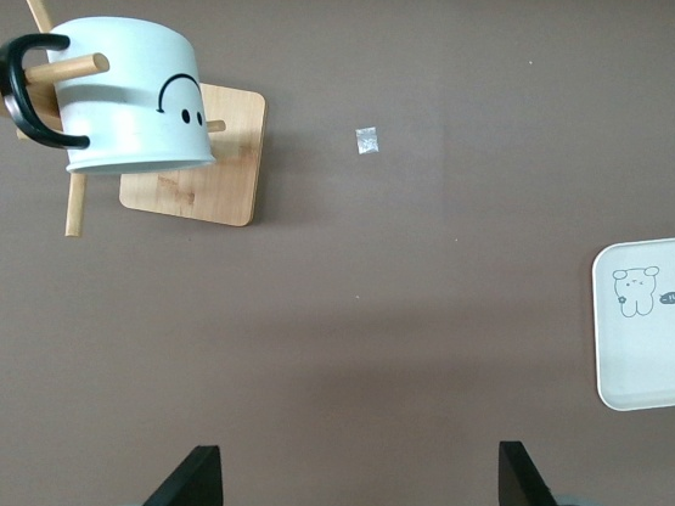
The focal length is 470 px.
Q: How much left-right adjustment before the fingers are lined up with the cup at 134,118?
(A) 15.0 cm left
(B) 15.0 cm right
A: A
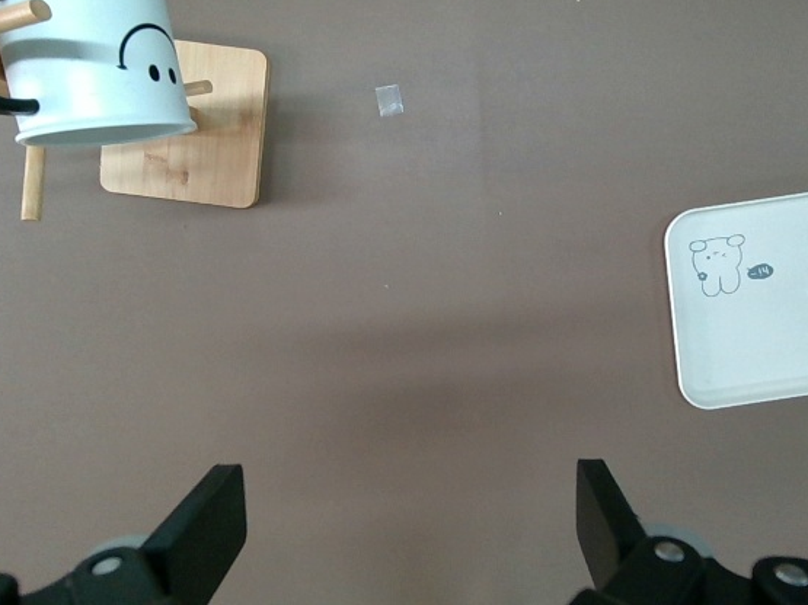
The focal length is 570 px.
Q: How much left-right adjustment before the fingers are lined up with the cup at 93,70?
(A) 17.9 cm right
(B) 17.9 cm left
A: B
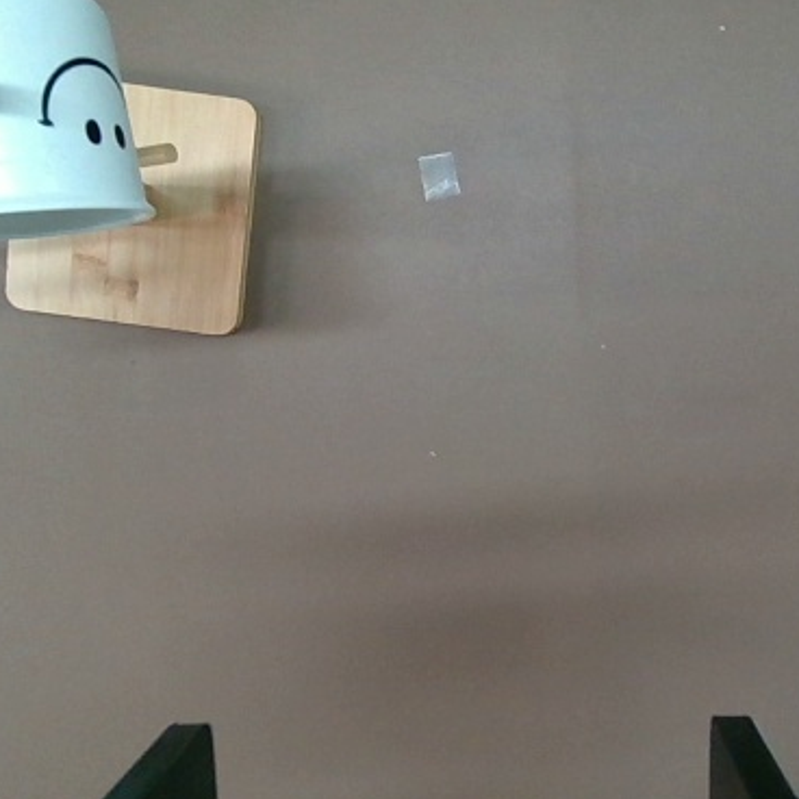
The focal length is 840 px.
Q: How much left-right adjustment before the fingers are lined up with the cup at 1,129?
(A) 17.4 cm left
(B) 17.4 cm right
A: A
